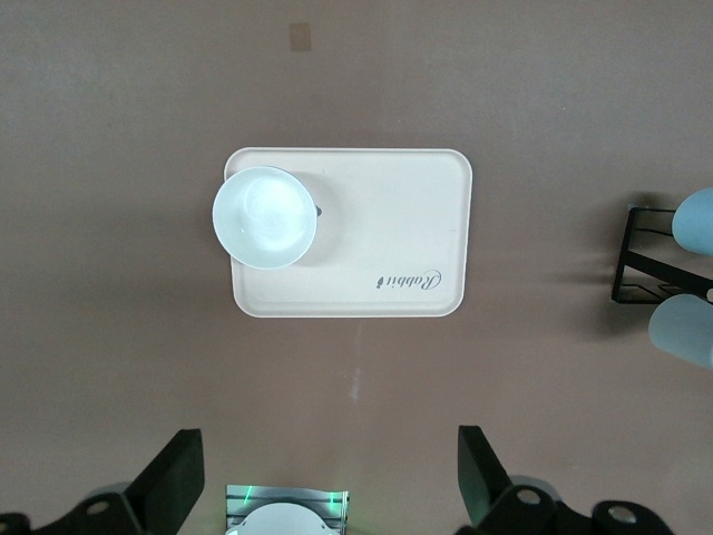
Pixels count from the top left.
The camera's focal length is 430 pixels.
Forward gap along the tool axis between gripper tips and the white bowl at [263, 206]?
379 mm
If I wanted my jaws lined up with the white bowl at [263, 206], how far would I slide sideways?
109 mm left
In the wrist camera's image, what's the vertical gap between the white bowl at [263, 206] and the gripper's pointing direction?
110 mm up
